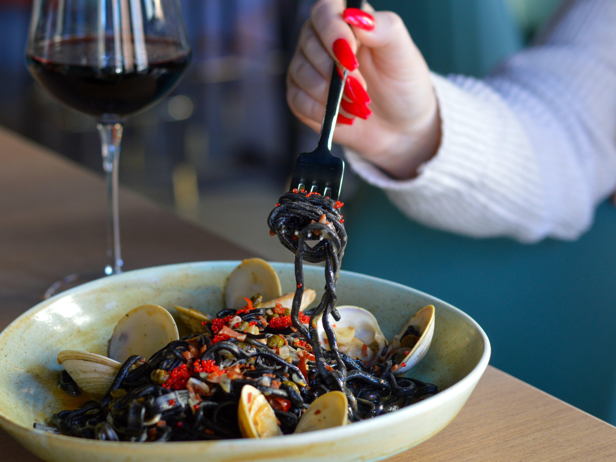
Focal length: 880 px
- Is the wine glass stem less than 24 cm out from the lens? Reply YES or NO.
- NO.
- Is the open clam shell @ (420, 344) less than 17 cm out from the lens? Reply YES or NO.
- NO.
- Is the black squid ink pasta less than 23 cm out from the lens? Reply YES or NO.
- NO.
